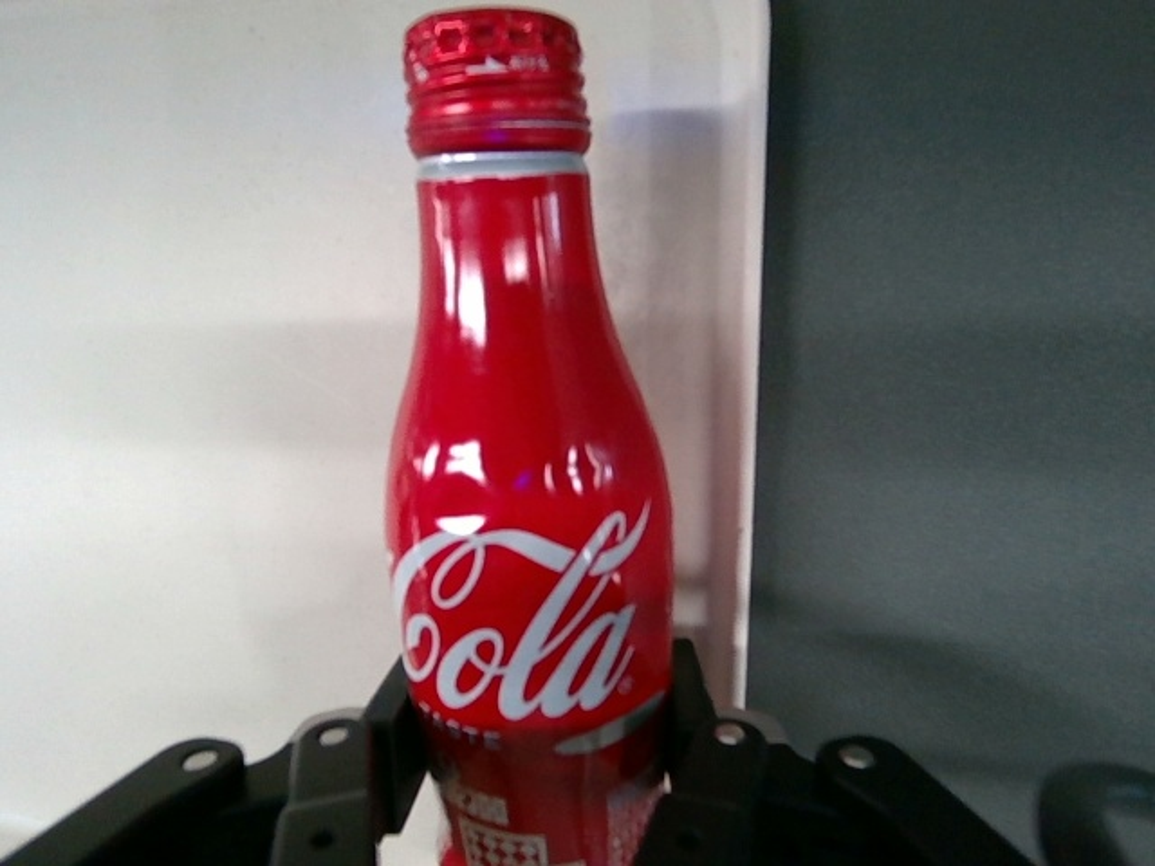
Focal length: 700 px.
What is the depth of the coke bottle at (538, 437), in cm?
10.4
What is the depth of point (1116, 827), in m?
0.158
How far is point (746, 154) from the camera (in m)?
0.147
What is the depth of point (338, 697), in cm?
19.8
